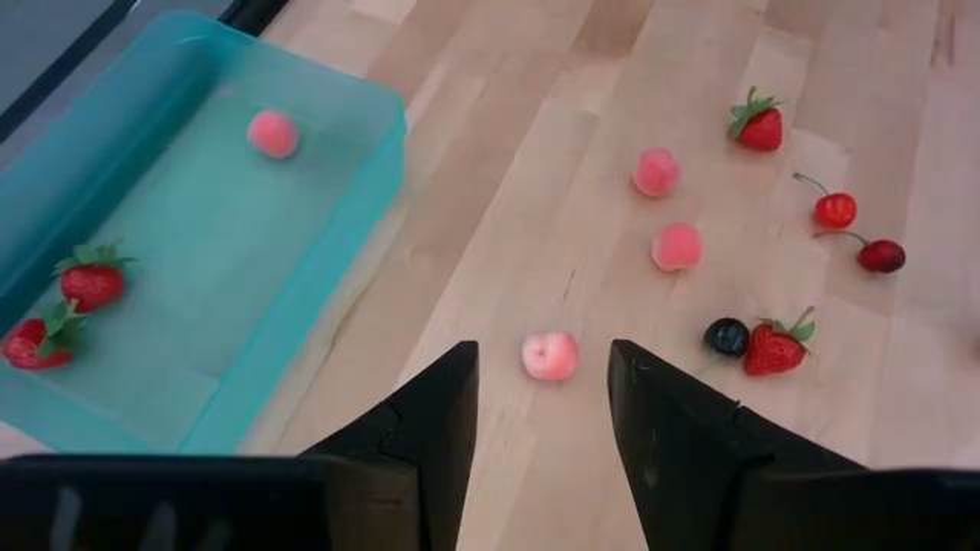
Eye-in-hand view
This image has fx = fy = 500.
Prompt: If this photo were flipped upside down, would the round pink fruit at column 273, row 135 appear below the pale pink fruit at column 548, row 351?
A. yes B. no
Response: A.

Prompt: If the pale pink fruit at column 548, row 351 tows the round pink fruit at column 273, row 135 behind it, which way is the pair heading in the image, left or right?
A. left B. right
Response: B.

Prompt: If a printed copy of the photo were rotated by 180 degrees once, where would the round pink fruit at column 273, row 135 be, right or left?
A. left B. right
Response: B.

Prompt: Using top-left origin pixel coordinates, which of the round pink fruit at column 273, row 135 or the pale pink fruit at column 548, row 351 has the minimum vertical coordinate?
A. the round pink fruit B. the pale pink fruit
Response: A.

